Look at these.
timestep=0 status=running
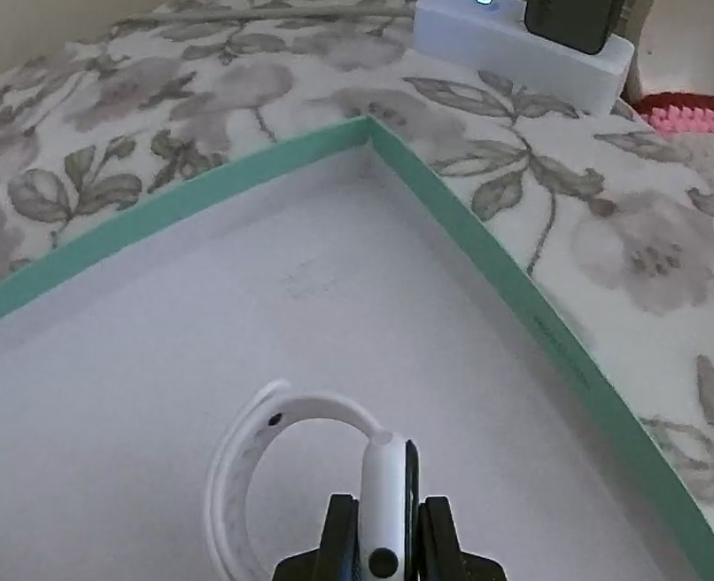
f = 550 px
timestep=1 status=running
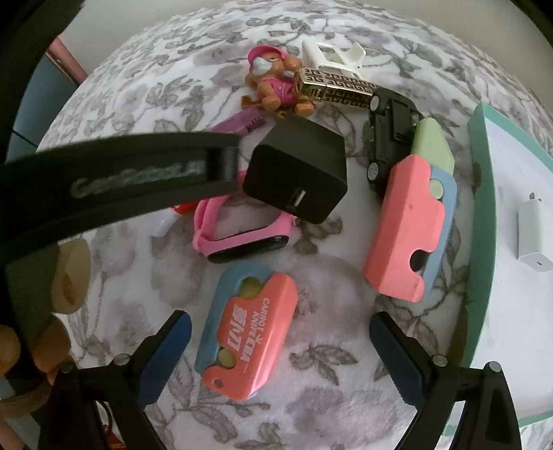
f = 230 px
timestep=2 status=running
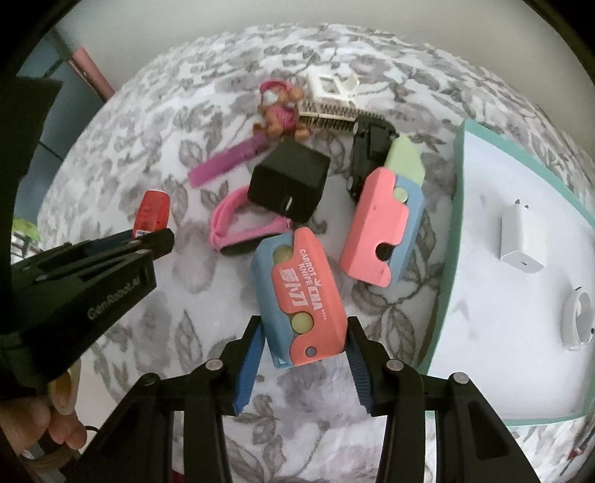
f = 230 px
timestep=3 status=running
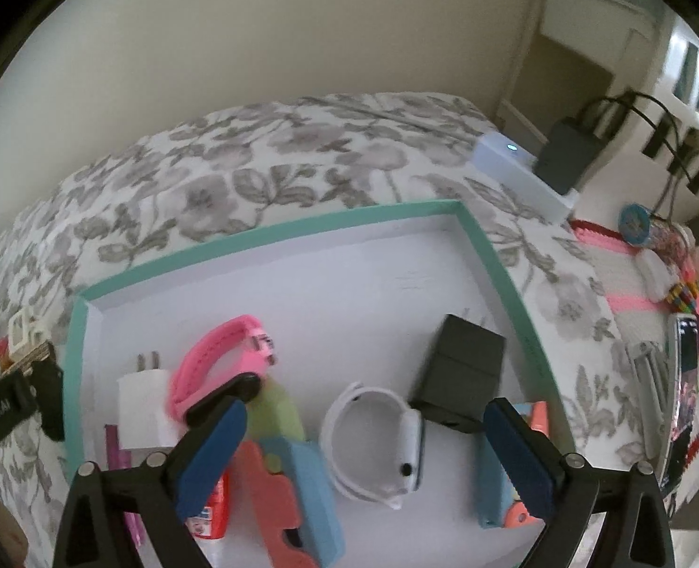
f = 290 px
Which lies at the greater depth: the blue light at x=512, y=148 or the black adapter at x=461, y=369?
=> blue light
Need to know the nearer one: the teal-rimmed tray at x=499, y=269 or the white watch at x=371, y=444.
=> white watch
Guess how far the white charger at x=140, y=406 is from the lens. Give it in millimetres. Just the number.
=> 113
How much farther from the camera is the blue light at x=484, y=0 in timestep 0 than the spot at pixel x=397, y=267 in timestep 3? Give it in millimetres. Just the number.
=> 77
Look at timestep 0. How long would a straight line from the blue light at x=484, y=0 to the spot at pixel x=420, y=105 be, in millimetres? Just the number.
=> 82
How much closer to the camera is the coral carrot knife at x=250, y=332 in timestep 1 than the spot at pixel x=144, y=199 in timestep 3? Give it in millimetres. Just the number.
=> 131
